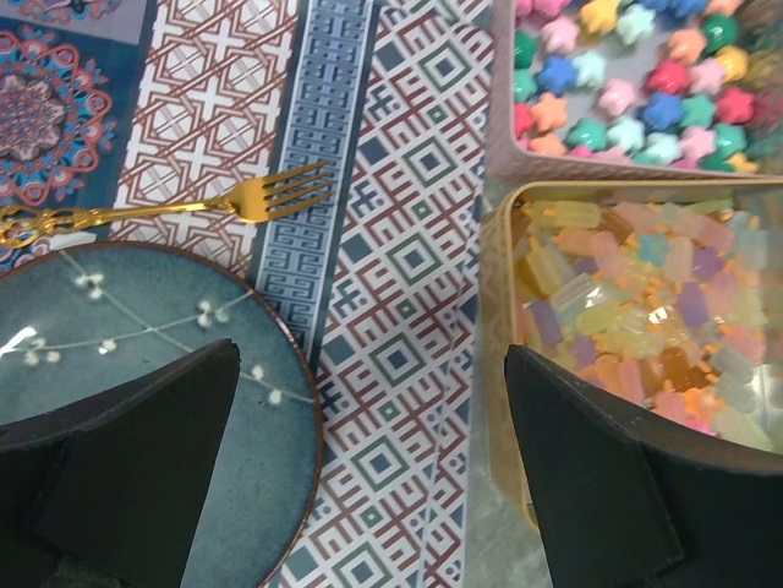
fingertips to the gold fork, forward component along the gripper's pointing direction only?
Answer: 14.5 centimeters
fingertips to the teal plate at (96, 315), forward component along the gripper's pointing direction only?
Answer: 7.6 centimeters
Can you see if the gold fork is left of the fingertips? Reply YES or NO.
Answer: YES
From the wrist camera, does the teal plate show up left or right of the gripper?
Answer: left
